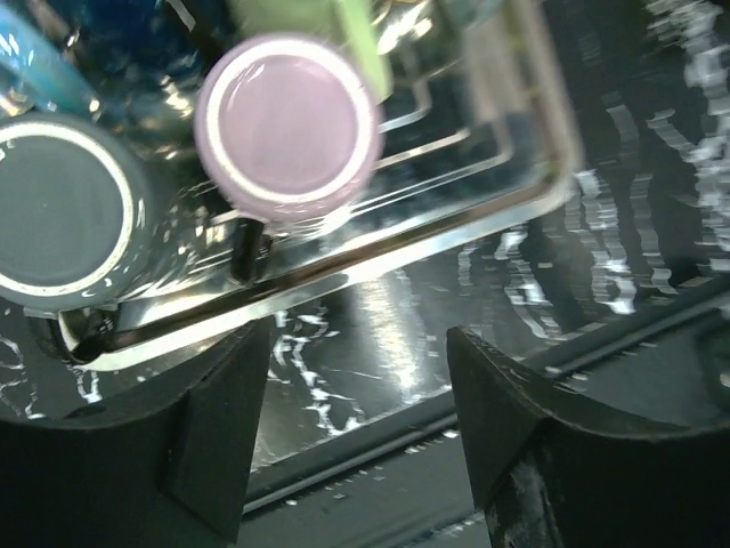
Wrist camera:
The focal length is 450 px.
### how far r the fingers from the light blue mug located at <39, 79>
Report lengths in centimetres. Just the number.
17.1

